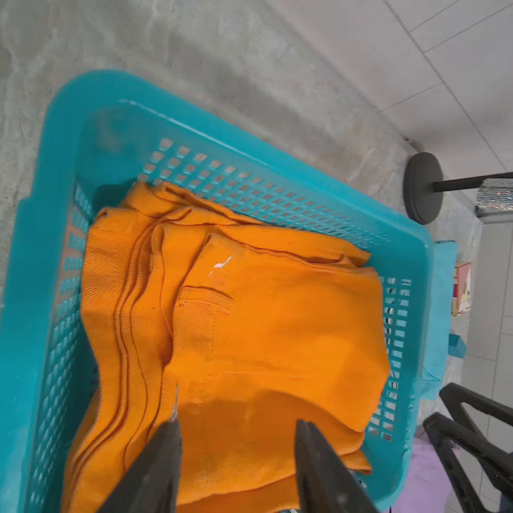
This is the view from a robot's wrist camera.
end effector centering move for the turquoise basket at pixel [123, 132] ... left: 6.2 cm; up: 7.6 cm
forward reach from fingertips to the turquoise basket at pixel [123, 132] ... 9.7 cm
